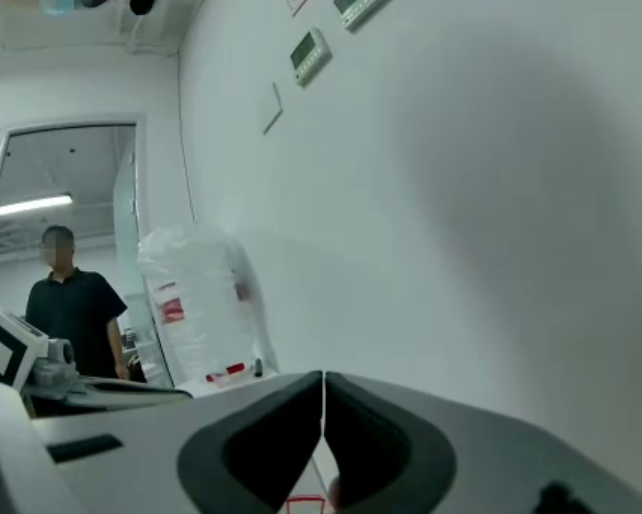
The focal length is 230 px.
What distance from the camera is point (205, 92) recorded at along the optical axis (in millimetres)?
812

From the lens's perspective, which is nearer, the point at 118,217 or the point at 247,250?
the point at 247,250

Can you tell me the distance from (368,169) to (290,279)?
0.294m

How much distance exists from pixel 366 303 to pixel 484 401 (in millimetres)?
215

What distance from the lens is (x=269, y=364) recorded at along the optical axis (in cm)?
65.8

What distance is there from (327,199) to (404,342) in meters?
0.258

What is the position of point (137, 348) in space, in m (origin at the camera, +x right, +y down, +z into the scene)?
(-1.480, 0.735, 1.469)

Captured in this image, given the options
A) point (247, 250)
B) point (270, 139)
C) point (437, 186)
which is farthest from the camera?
point (247, 250)

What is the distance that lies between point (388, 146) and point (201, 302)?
21.92 inches

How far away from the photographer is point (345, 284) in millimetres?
376

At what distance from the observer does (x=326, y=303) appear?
420 mm

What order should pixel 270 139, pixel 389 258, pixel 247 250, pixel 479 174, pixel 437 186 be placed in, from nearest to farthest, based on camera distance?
pixel 479 174, pixel 437 186, pixel 389 258, pixel 270 139, pixel 247 250

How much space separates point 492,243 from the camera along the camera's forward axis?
0.678 feet

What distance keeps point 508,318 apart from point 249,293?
0.647m

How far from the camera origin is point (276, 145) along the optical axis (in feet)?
1.536

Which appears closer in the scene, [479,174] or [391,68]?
[479,174]

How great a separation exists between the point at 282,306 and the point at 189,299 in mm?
249

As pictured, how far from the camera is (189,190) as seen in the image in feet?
3.627

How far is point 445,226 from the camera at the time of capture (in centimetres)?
24.3

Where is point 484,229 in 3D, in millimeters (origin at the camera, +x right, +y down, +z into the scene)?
(174, -30, 211)

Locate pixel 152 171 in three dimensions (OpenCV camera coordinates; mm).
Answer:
(-1003, -517, 1137)

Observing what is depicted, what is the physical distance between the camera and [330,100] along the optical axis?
338 mm

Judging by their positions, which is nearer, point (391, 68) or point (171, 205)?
point (391, 68)
